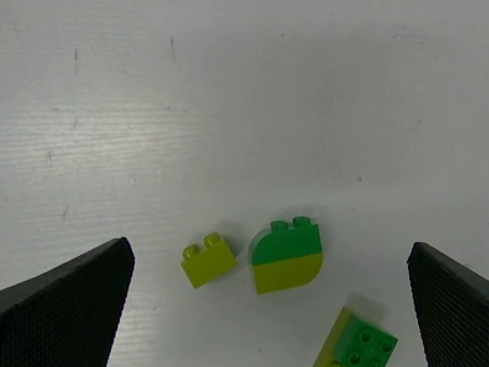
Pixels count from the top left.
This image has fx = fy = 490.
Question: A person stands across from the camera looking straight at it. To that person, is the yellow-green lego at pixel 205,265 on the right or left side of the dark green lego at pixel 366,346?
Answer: right

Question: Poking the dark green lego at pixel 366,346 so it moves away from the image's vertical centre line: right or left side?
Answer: left

